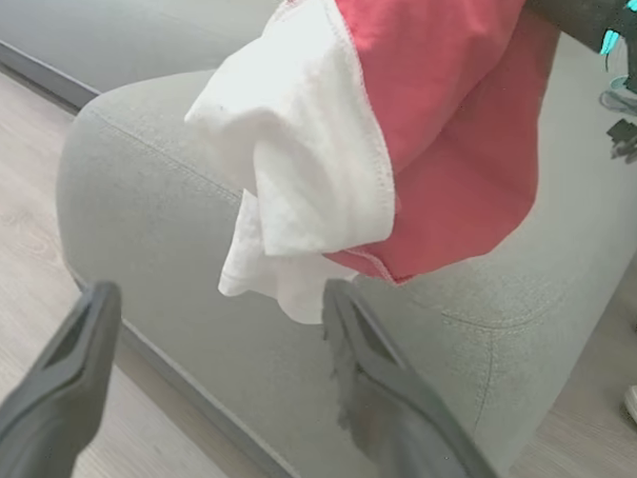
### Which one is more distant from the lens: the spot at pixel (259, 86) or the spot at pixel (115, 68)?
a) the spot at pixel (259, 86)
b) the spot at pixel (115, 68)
b)

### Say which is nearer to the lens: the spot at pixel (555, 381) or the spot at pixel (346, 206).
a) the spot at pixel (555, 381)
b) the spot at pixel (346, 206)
b)

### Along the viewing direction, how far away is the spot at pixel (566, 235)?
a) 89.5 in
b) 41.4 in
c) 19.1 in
c)

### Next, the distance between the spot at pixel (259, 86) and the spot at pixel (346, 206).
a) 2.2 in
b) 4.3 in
a)

